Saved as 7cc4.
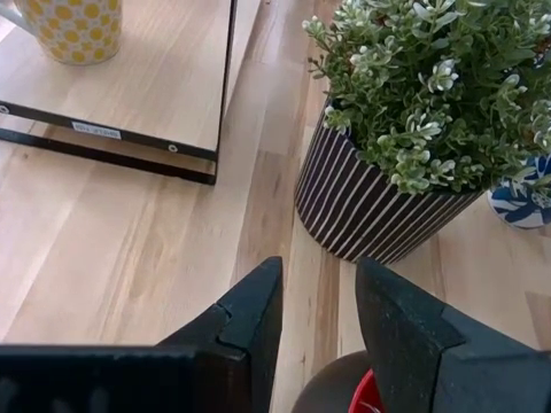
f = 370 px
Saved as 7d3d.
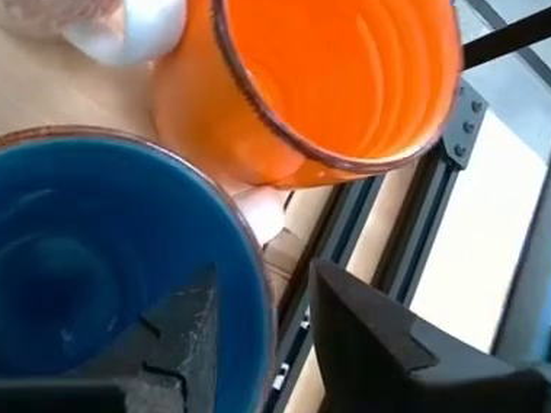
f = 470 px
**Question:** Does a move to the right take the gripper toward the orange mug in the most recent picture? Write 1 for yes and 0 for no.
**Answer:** 1

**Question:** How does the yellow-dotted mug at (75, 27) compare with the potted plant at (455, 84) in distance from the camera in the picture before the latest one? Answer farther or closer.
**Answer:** farther

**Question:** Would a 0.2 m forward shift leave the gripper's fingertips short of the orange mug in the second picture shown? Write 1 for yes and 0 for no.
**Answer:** 0

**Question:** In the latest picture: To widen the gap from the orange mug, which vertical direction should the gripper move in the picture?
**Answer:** down

